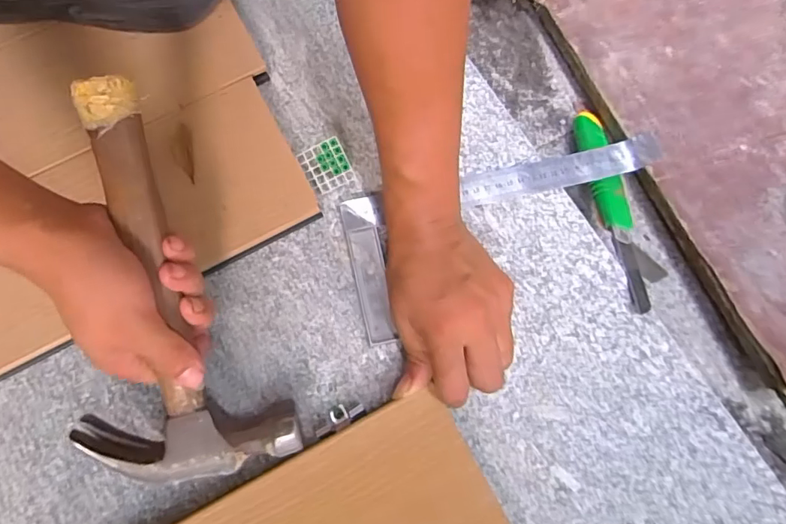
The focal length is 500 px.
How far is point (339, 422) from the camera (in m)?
0.36
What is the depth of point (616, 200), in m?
0.43
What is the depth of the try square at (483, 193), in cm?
41.2
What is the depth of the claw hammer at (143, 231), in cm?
33.3
